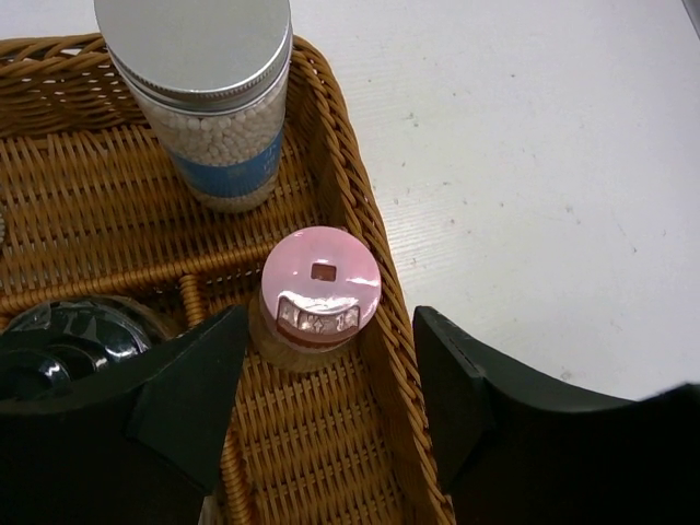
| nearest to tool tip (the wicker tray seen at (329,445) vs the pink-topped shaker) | the pink-topped shaker |
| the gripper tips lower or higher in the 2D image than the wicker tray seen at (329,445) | higher |
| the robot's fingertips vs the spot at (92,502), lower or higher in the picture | higher |
